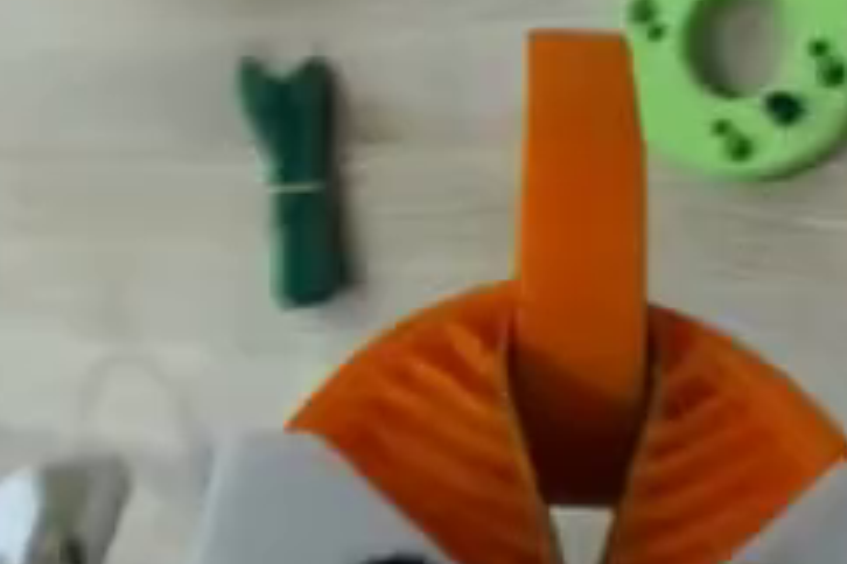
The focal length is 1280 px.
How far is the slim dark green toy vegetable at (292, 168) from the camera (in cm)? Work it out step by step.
True size ~ 9.2 cm
Endpoints: (286, 75), (302, 306)
Size in pixels = sqrt((302 - 286)**2 + (306 - 75)**2) = 232 px
Distance from the camera = focal length * true size / size in pixels = 1280 * 9.2 / 232 = 50.8 cm
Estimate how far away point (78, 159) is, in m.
0.60
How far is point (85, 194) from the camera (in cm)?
59.7
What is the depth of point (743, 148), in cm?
41.5
